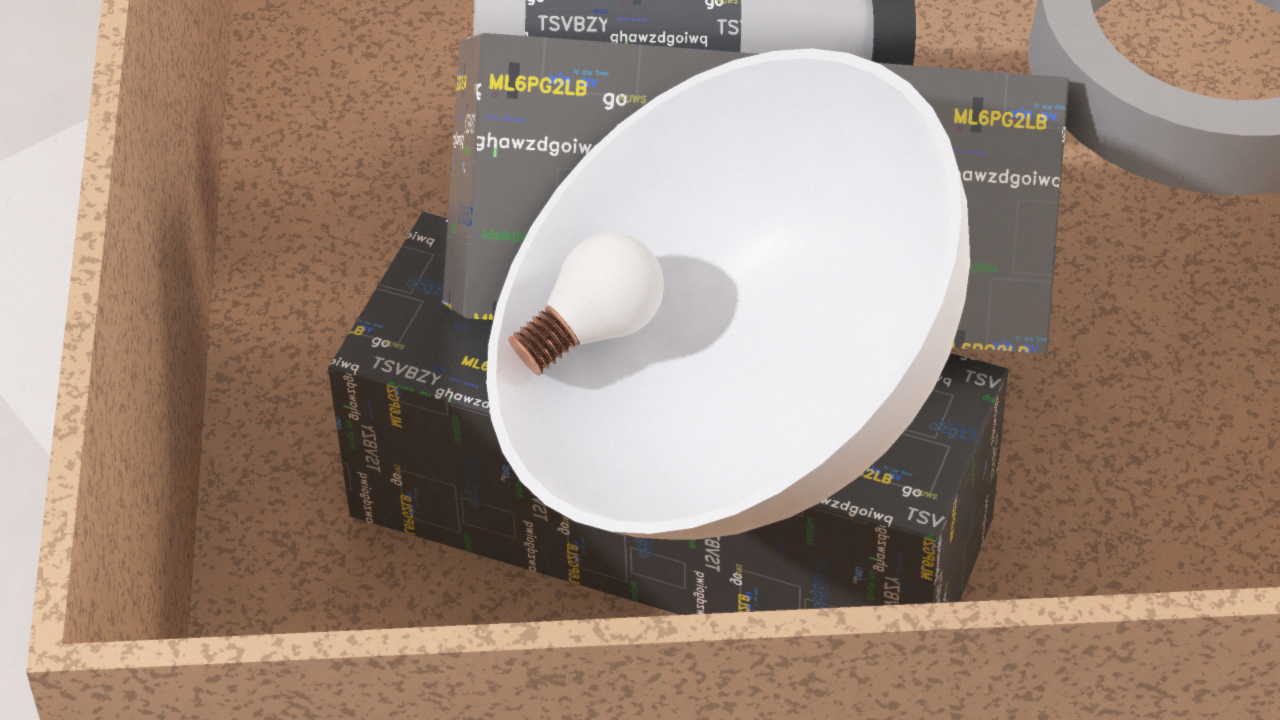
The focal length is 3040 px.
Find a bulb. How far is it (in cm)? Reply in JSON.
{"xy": [593, 299], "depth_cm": 80.9}
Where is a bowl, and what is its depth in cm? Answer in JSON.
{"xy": [756, 304], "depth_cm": 83.6}
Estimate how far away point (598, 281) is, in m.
0.808
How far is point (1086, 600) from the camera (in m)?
0.701
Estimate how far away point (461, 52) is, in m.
0.885
